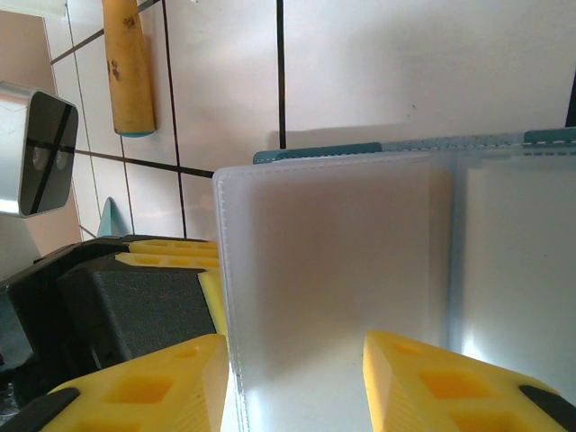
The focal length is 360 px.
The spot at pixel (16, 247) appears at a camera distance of 5 inches.
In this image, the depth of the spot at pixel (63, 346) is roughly 5 inches.
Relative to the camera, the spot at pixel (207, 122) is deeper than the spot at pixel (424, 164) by 4 inches.
